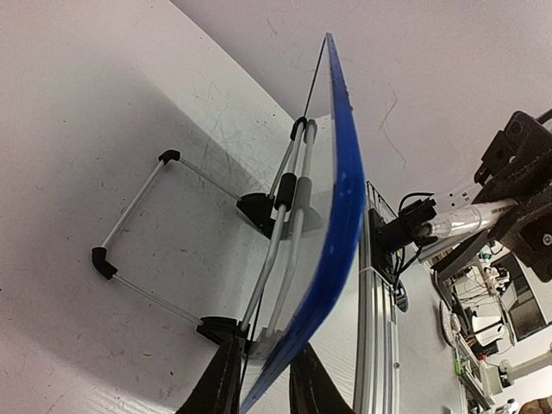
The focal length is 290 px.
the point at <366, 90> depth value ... 0.614 metres
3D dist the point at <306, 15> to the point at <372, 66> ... 0.185 metres
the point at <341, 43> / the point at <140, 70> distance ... 0.438 metres
